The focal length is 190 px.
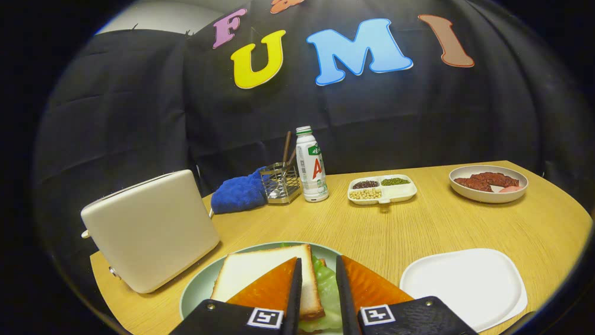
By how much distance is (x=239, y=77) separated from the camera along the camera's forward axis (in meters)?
0.79

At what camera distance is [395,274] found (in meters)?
0.17

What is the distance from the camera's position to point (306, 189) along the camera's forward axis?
1.583 feet

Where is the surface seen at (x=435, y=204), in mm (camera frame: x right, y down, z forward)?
(269, 77, 305)

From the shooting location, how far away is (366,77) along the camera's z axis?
1.853 ft

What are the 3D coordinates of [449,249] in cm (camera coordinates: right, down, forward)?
(19.7, 11.9, 17.3)

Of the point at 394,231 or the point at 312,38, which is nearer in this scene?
the point at 394,231

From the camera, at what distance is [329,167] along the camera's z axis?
2.330 ft

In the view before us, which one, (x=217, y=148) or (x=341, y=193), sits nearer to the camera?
(x=341, y=193)

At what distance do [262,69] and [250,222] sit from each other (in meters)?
0.70

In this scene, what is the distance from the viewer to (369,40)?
0.52 m

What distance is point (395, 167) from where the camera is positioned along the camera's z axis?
60.7 cm

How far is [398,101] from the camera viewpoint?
1.778ft

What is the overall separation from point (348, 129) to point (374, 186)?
27.9 cm

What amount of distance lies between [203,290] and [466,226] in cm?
38.5

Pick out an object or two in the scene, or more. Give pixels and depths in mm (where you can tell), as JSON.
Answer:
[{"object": "wooden table", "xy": [403, 222], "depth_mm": 281}, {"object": "green plate", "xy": [195, 293], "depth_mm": 158}, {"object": "white tray", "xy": [465, 287]}, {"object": "toaster", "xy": [151, 228]}]

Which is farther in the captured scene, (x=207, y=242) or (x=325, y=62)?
(x=325, y=62)
